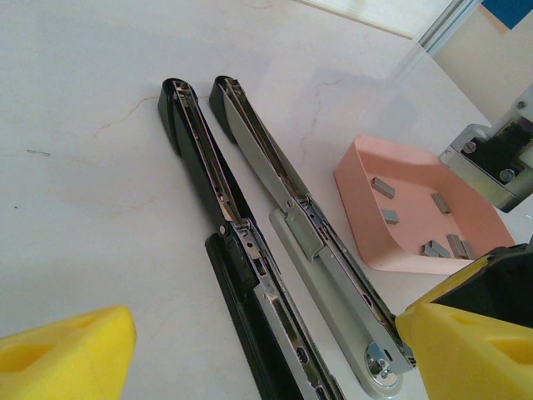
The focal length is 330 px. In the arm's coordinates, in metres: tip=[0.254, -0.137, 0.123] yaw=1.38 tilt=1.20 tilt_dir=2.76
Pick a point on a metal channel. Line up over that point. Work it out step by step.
Metal channel: pixel (310, 243)
Where the gripper would land: (179, 390)
Error right in the image ~ 0.074 m
Error up in the image ~ 0.097 m
Image right, in the arm's axes = (cos(yaw), sin(yaw)) = (cos(1.38), sin(1.38)) = (0.190, 0.982)
Image up, in the arm's axes = (-sin(yaw), cos(yaw)) = (-0.982, 0.190)
Move = error right * image right + error up * image up = 0.074 * (0.190, 0.982) + 0.097 * (-0.982, 0.190) = (-0.081, 0.091) m
Goal = tip + move = (0.254, -0.137) + (-0.081, 0.091) = (0.173, -0.046) m
Length of the move = sqrt((-0.081)**2 + 0.091**2) = 0.122 m
Already lined up (within 0.02 m)? 0.122 >= 0.02, so no
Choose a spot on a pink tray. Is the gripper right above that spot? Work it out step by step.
Pink tray: pixel (365, 223)
Where the gripper would land: (179, 390)
Error right in the image ~ 0.131 m
Error up in the image ~ 0.131 m
Image right, in the arm's axes = (cos(yaw), sin(yaw)) = (cos(1.38), sin(1.38)) = (0.190, 0.982)
Image up, in the arm's axes = (-sin(yaw), cos(yaw)) = (-0.982, 0.190)
Move = error right * image right + error up * image up = 0.131 * (0.190, 0.982) + 0.131 * (-0.982, 0.190) = (-0.104, 0.154) m
Goal = tip + move = (0.254, -0.137) + (-0.104, 0.154) = (0.150, 0.017) m
Length of the move = sqrt((-0.104)**2 + 0.154**2) = 0.186 m
Lined up (within 0.02 m)? 0.186 >= 0.02, so no
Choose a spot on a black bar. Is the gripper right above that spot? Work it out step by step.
Black bar: pixel (218, 223)
Where the gripper would land: (179, 390)
Error right in the image ~ 0.005 m
Error up in the image ~ 0.096 m
Image right, in the arm's axes = (cos(yaw), sin(yaw)) = (cos(1.38), sin(1.38)) = (0.190, 0.982)
Image up, in the arm's axes = (-sin(yaw), cos(yaw)) = (-0.982, 0.190)
Move = error right * image right + error up * image up = 0.005 * (0.190, 0.982) + 0.096 * (-0.982, 0.190) = (-0.093, 0.023) m
Goal = tip + move = (0.254, -0.137) + (-0.093, 0.023) = (0.161, -0.114) m
Length of the move = sqrt((-0.093)**2 + 0.023**2) = 0.096 m
Lined up (within 0.02 m)? 0.096 >= 0.02, so no
